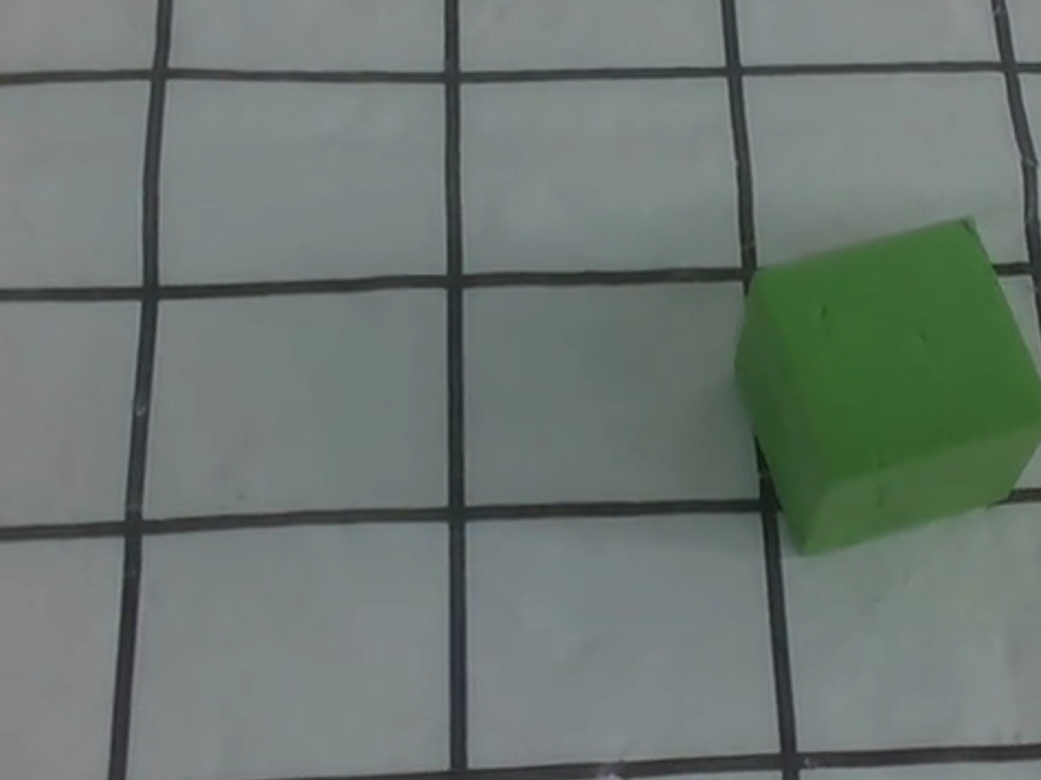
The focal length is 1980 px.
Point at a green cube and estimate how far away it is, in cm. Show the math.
Position in the image: (883, 365)
Edges: (852, 247), (930, 522)
Size in the image = √((930 - 852)² + (522 - 247)²) = 286 px
Actual size ≈ 4.5 cm
Depth = focal length · actual size / size in the image = 1980 · 4.5 / 286 = 31.2 cm
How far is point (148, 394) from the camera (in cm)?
31.5
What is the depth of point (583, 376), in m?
0.322
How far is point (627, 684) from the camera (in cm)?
29.9
